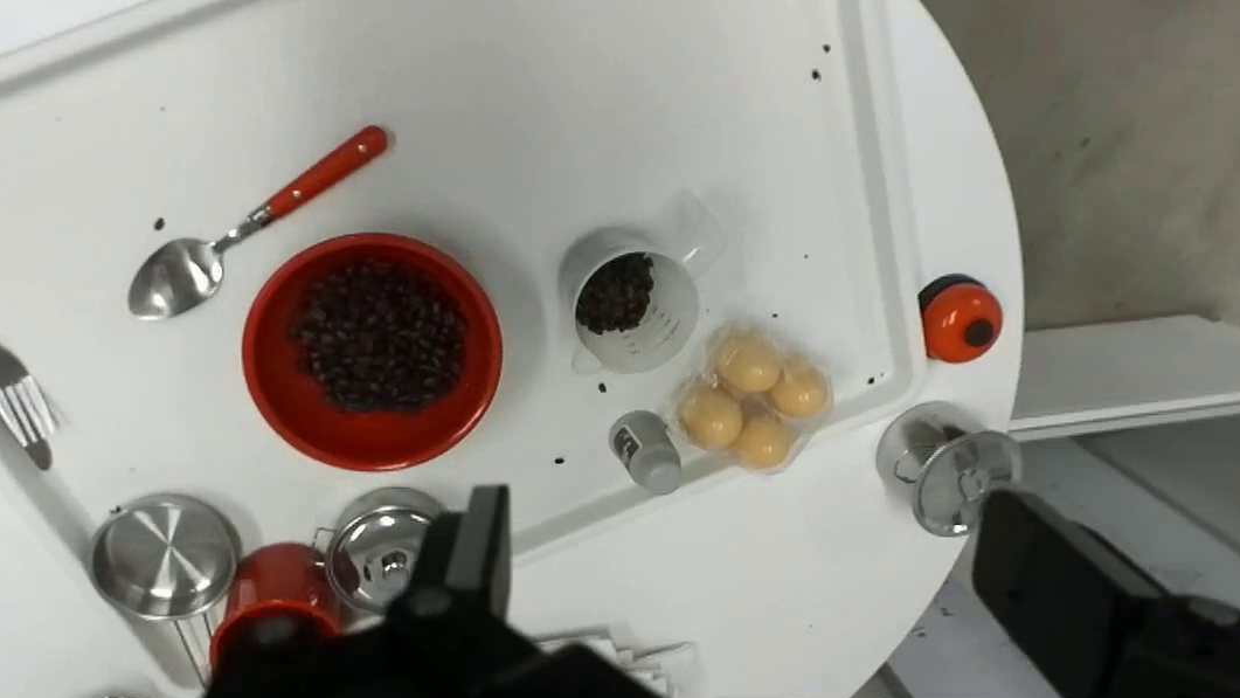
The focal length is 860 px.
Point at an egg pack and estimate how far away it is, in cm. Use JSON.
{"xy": [755, 399], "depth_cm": 67.1}
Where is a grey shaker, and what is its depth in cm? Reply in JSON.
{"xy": [645, 454], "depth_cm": 64.9}
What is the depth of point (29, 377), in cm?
56.7
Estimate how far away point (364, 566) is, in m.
0.659
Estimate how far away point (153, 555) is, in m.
0.639
